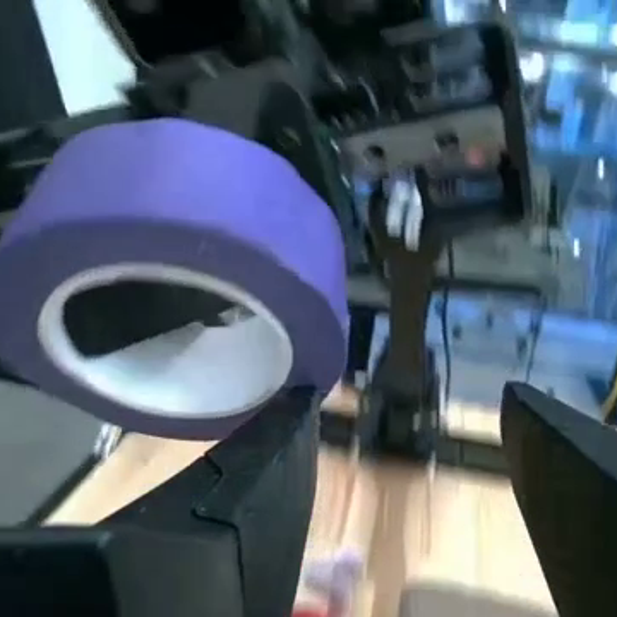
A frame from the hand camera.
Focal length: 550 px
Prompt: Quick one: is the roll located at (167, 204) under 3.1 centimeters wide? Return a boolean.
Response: False

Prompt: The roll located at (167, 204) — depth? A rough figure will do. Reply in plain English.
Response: Somewhere near 9 centimeters.

